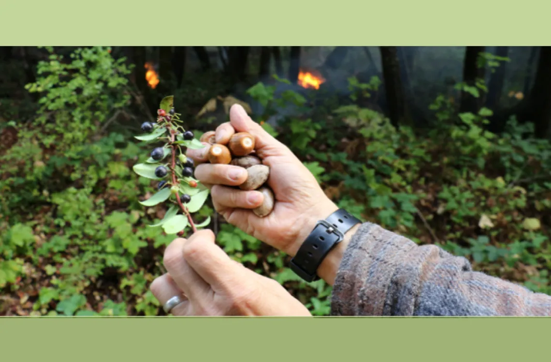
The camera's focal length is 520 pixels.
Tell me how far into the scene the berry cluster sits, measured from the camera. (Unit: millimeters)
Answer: Roughly 396mm
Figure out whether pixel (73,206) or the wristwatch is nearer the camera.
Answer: The wristwatch
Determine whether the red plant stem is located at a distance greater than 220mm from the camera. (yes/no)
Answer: Yes
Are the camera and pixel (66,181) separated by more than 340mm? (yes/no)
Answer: Yes
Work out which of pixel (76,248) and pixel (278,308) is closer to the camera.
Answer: Pixel (278,308)
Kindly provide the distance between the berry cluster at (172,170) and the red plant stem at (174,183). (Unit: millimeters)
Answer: Roughly 11mm
